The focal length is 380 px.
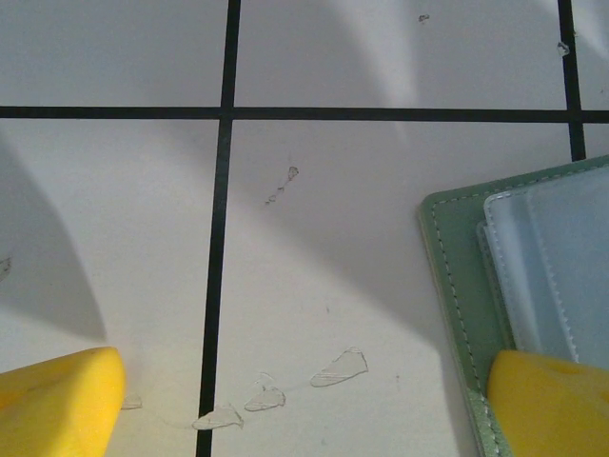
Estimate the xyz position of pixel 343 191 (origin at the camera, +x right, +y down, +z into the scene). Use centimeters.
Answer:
(1.1, -1.1, 10.5)

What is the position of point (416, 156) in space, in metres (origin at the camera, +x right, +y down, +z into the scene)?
(0.032, -0.021, 0.106)

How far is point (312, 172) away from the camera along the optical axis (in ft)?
0.350

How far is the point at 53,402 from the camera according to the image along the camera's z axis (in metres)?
0.069

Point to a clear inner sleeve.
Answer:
[556, 257]

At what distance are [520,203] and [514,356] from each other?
1.53 inches

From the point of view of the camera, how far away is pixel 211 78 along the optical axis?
0.370ft

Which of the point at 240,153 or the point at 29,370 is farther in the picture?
the point at 240,153

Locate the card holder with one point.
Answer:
(455, 286)

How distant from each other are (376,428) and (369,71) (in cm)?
9.8

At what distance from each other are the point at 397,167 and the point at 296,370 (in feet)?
0.202

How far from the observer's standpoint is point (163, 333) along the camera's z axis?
10.1 cm

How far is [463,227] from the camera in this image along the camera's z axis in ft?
0.328

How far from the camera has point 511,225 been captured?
0.097 meters

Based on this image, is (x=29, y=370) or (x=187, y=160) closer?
(x=29, y=370)

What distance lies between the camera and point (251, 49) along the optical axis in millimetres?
114

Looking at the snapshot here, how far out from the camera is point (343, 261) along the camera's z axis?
0.335 ft

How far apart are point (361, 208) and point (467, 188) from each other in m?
0.030
